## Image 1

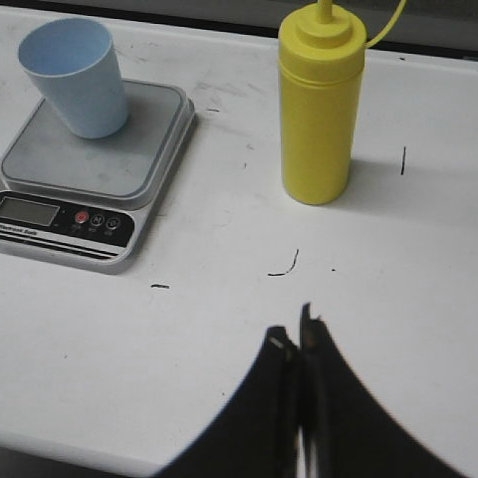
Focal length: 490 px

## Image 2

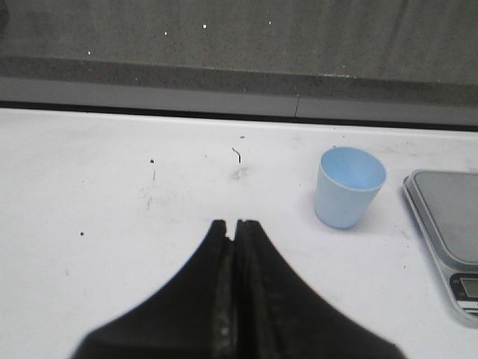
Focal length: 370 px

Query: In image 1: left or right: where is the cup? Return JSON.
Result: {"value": "left"}
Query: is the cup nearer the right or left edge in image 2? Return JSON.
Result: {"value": "right"}
